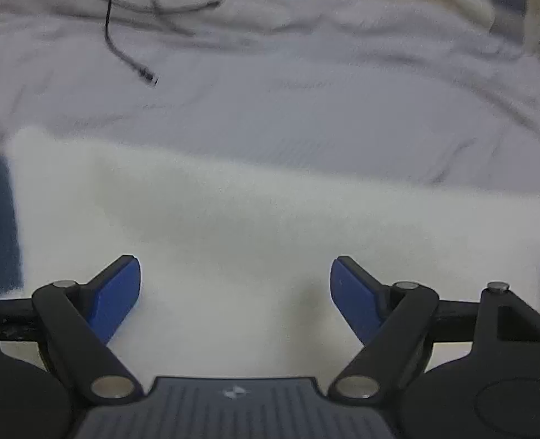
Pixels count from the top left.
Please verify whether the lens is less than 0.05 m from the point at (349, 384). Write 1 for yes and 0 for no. 0
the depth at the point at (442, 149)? I'd say 44.4 cm.
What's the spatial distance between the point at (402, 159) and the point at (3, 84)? Around 41.4 cm, point to point.
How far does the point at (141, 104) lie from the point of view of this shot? It's roughly 38.6 cm from the lens.
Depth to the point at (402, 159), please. I'd say 41.8 cm.
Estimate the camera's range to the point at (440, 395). Close to 6.0 cm.
